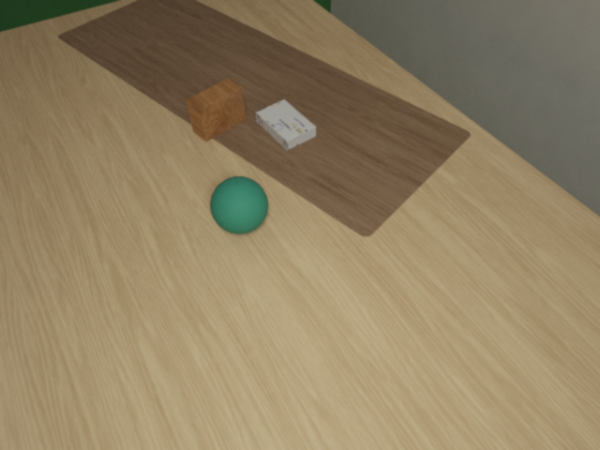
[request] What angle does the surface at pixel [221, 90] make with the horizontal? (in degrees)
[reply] 1
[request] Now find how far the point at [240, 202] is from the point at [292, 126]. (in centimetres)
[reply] 19.0
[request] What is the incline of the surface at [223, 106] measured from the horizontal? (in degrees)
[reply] 90
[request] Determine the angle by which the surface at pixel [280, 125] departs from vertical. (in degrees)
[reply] 90
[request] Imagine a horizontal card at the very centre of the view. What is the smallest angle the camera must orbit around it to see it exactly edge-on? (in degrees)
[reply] 51
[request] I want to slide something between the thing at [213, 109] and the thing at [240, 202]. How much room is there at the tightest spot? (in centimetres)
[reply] 12.6
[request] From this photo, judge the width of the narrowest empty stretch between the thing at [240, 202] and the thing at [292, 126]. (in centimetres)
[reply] 10.5
